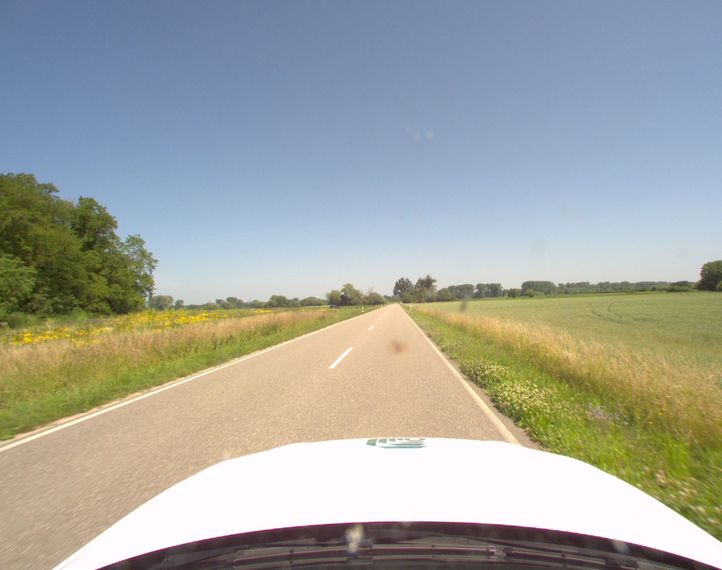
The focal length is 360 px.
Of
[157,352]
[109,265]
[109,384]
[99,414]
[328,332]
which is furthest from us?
[109,265]

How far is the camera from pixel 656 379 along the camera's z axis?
5.00 metres

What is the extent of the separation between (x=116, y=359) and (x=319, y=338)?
26.0 feet

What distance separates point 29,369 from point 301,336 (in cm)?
1048

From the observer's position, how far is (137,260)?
75.6 metres

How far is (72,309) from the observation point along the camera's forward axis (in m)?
61.1

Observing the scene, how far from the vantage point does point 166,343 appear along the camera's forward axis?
12233 mm

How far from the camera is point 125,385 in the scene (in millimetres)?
7277

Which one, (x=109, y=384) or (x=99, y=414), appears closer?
(x=99, y=414)

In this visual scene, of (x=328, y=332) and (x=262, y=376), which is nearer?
(x=262, y=376)

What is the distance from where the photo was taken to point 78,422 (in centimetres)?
528

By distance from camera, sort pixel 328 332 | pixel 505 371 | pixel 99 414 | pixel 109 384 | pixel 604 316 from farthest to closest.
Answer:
pixel 604 316 > pixel 328 332 > pixel 109 384 > pixel 505 371 > pixel 99 414

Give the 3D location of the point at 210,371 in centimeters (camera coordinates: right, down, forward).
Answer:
(-347, 202, 883)

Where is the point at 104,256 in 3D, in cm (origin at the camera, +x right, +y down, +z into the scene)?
(-4508, -476, 6937)

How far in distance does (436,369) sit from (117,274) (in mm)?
67320

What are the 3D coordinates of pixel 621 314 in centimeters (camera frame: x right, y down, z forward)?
(2262, 249, 2954)

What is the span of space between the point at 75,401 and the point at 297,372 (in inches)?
149

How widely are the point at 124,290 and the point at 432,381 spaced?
71106 millimetres

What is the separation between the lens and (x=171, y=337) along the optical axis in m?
14.7

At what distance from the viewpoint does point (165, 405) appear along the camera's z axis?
597 cm

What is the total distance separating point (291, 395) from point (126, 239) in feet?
263

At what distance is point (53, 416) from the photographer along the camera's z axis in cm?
538

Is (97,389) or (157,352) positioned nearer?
(97,389)
